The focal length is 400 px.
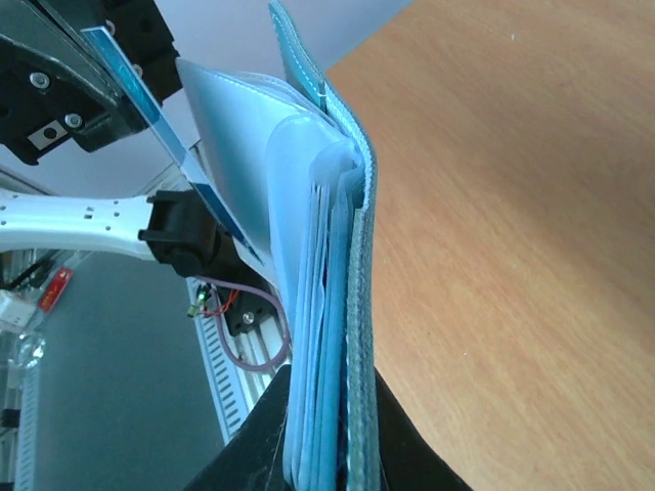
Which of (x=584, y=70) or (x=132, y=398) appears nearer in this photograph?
(x=584, y=70)

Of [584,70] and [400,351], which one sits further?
[584,70]

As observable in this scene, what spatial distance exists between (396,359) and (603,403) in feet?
0.572

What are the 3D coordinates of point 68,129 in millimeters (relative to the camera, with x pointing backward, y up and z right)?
(-191, 54, -123)

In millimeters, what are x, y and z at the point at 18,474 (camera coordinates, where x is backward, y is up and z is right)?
(-603, -350, -461)

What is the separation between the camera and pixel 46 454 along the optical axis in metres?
0.591

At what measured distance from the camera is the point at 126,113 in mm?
153

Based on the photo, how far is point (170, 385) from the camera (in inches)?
21.03

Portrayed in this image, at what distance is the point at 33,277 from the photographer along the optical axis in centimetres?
84.5

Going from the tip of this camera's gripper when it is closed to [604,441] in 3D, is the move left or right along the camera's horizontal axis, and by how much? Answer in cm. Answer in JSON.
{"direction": "right", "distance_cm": 21.3}

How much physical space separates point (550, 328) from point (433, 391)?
0.119 metres

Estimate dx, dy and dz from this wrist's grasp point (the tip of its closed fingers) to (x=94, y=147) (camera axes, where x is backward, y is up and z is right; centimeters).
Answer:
(-10.3, 8.1, -11.5)

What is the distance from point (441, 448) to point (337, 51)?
63.7cm

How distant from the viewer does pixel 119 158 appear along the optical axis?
0.710 m

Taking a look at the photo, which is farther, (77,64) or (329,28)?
(329,28)

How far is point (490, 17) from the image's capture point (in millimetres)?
544

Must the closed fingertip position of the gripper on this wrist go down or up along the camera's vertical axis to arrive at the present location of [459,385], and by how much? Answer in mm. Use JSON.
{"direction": "down", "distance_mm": 98}

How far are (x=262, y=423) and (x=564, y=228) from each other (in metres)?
0.402

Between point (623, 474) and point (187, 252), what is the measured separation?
16.95 inches

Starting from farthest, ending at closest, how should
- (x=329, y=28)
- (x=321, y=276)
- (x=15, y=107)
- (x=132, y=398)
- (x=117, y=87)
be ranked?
(x=329, y=28)
(x=132, y=398)
(x=15, y=107)
(x=117, y=87)
(x=321, y=276)

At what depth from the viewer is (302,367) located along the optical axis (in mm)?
68

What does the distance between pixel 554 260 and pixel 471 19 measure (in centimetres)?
37.7

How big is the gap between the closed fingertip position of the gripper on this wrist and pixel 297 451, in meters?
0.039

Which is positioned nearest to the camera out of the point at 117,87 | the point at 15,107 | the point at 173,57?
the point at 117,87

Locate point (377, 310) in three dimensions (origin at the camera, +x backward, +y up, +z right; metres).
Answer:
(-0.441, -0.074, 0.057)

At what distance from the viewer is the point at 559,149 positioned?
16.49 inches

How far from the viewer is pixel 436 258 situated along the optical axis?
0.434 metres
